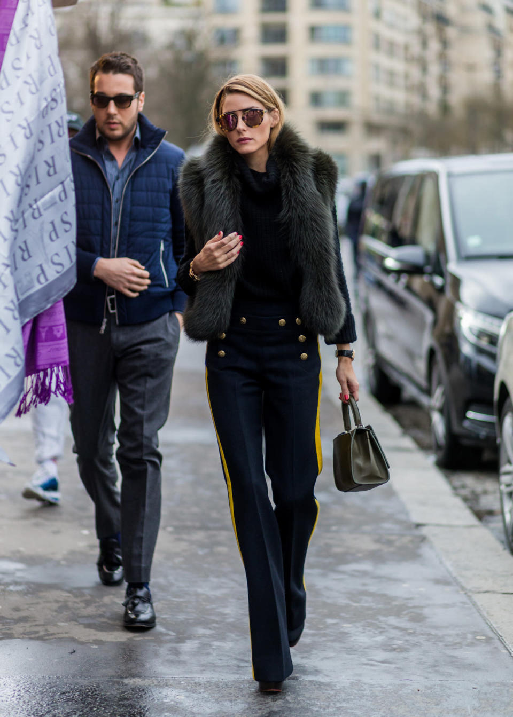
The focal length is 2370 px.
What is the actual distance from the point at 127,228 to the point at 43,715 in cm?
276

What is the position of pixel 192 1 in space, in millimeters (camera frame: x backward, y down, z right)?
(-76077, -11447, -2048)

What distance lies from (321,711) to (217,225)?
63.5 inches

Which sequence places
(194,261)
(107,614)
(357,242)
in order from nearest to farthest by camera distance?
(194,261), (107,614), (357,242)

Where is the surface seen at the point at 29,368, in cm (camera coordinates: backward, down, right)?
(-889, 4, -85)

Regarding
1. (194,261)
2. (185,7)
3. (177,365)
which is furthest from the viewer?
(185,7)

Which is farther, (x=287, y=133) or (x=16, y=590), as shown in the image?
(x=16, y=590)

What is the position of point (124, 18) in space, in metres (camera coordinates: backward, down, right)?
(-53.50, -7.66, -2.97)

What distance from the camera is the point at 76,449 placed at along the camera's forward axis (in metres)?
9.72

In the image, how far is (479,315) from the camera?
14179 millimetres

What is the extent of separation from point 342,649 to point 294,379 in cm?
120

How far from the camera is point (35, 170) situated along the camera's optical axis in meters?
8.67

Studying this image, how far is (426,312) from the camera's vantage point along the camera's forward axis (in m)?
16.1

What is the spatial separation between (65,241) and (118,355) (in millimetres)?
625

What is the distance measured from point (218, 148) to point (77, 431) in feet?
6.81

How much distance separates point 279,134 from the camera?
7.86 metres

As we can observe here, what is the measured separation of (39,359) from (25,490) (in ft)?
13.0

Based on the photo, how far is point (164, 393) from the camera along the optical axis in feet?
30.6

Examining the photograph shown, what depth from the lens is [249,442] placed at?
7651mm

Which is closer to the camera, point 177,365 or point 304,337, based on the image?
point 304,337

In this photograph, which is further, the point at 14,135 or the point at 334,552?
the point at 334,552

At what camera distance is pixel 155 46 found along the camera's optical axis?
69448mm

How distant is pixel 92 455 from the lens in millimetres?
9665
